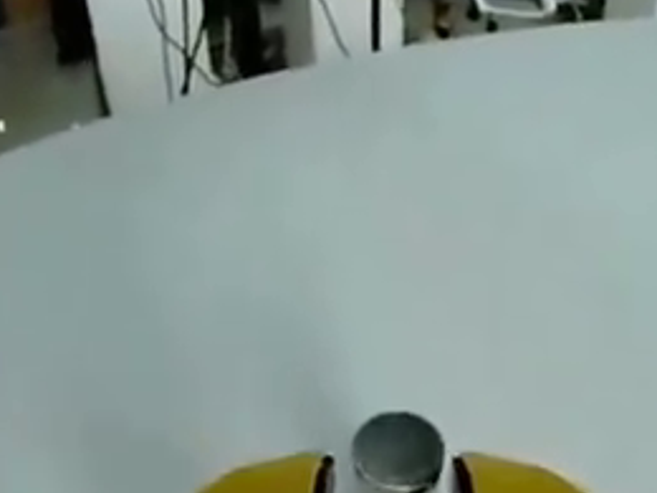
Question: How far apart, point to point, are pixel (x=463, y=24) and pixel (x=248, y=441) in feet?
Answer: Roughly 8.1 feet.

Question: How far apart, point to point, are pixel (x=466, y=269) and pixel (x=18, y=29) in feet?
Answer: Roughly 14.9 feet.

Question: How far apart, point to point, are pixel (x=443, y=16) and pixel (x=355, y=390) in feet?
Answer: Roughly 8.0 feet.

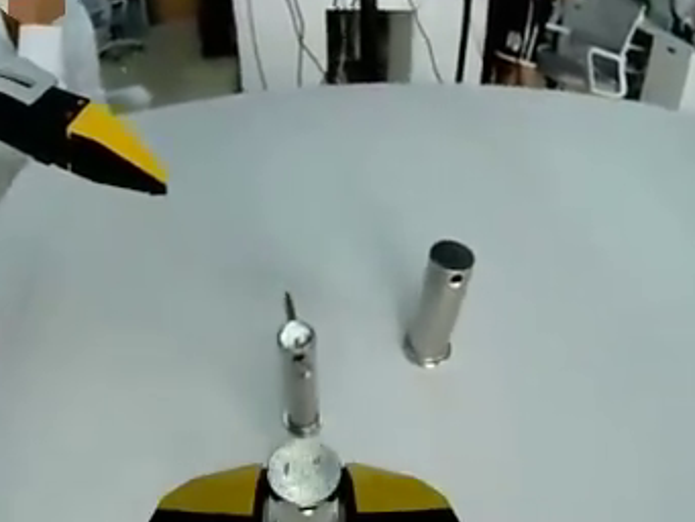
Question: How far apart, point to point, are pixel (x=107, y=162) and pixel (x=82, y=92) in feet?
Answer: Roughly 2.6 feet.

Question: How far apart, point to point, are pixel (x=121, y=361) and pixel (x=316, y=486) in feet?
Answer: Roughly 0.5 feet.

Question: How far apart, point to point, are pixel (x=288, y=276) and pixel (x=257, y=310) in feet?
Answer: Roughly 0.1 feet.

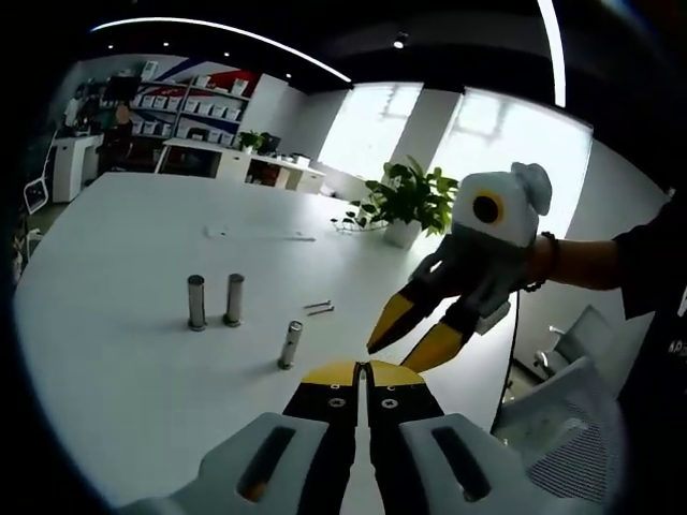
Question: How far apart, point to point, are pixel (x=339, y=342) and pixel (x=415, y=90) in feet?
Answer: Roughly 12.8 feet.

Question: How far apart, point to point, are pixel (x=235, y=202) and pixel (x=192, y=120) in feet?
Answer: Roughly 15.2 feet.

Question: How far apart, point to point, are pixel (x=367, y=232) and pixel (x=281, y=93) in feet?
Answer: Roughly 17.5 feet.

